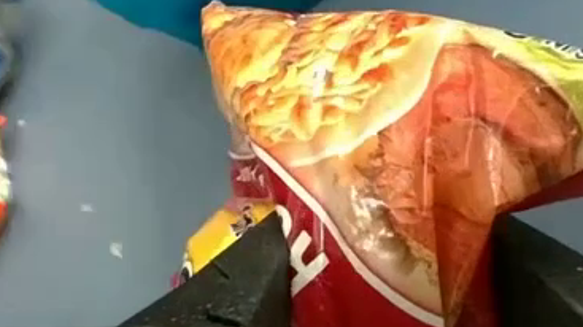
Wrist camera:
- which one closer to camera, the spot at (450, 211) or the spot at (13, 111)?
- The spot at (450, 211)
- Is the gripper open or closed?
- Closed around an item.
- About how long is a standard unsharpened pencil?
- A standard unsharpened pencil is about 19 centimetres long.
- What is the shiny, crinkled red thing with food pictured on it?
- It is a plastic food packet, with what looks like noodles pictured on it.
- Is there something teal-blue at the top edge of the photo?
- Yes, there is.
